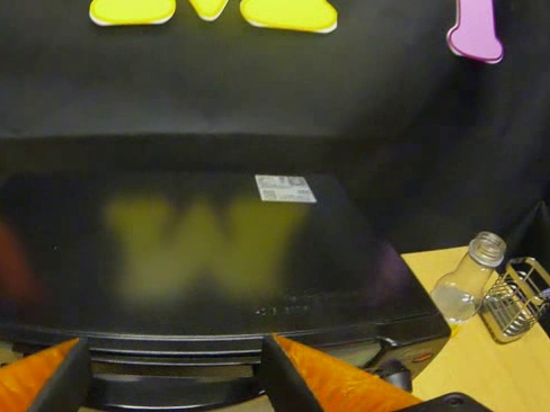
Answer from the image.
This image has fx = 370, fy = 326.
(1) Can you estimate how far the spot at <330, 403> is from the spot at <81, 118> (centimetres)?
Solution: In the real scene, the spot at <81, 118> and the spot at <330, 403> are separated by 45 cm, point to point.
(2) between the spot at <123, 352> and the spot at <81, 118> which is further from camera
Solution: Of the spot at <123, 352> and the spot at <81, 118>, the more remote from the camera is the spot at <81, 118>.
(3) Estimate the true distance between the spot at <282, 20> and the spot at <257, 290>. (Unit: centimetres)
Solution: The distance separating the spot at <282, 20> and the spot at <257, 290> is roughly 40 cm.
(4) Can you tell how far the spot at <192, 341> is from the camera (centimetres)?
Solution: The picture puts the spot at <192, 341> at a depth of 15 cm.
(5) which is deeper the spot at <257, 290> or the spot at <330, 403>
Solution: In terms of distance to the camera, between the spot at <257, 290> and the spot at <330, 403> the larger belongs to the spot at <257, 290>.
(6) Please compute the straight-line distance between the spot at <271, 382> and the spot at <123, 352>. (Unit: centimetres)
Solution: The vector from the spot at <271, 382> to the spot at <123, 352> has a length of 6 cm.
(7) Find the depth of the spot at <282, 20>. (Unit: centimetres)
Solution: The camera is separated from the spot at <282, 20> by 42 cm.
